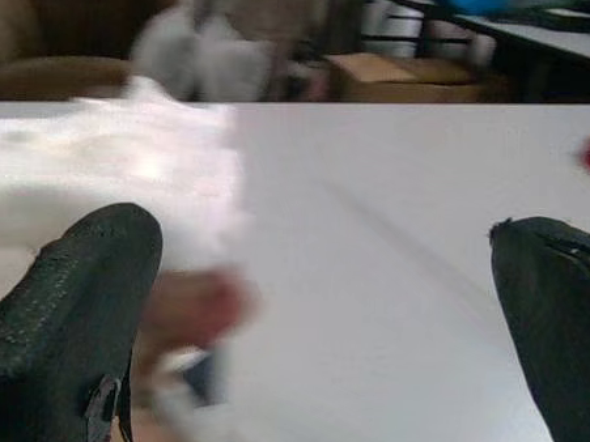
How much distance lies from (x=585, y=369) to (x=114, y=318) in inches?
2.66

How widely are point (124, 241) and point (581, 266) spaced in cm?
6.8

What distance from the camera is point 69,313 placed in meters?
0.064

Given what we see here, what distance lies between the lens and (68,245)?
0.249 ft

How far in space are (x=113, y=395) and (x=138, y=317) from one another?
1.7 centimetres

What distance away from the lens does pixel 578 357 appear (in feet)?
0.251

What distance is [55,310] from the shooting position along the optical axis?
6.3 cm

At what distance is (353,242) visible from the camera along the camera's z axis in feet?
1.311

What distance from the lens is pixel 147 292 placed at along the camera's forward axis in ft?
0.323

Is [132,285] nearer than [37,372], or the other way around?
[37,372]

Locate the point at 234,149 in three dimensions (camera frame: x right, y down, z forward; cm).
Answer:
(-5.7, -6.8, 50.3)

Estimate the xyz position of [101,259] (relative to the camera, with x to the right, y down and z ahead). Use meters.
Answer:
(-0.027, 0.005, 0.074)

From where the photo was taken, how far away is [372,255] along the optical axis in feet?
1.276

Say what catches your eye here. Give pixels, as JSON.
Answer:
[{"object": "brown armchair", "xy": [42, 20]}]

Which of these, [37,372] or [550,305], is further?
[550,305]

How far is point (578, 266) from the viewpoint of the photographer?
7.7 cm

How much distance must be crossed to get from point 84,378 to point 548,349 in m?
0.068
